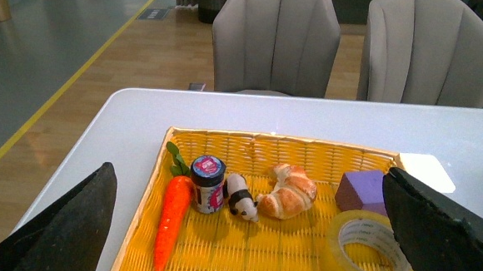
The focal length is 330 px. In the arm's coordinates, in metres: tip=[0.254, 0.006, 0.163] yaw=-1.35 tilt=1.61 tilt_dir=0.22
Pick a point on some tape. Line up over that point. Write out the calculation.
Tape: pixel (366, 256)
Spot straight below the gripper: below the image
Gap right in the image ≈ 0.202 m
Gap up in the image ≈ 0.216 m
Image right, in the arm's axes = (cos(yaw), sin(yaw)) = (cos(-1.35), sin(-1.35)) = (0.219, -0.976)
Image up, in the arm's axes = (-sin(yaw), cos(yaw)) = (0.976, 0.219)
Move = gap right × image right + gap up × image up = 0.202 × (0.219, -0.976) + 0.216 × (0.976, 0.219) = (0.255, -0.150) m
Target = tip + move = (0.254, 0.006) + (0.255, -0.150) = (0.509, -0.144) m
Distance to move = √(0.255² + (-0.150)²) = 0.296 m
Lined up before moving (within 0.02 m)? 0.296 ≥ 0.02, so no
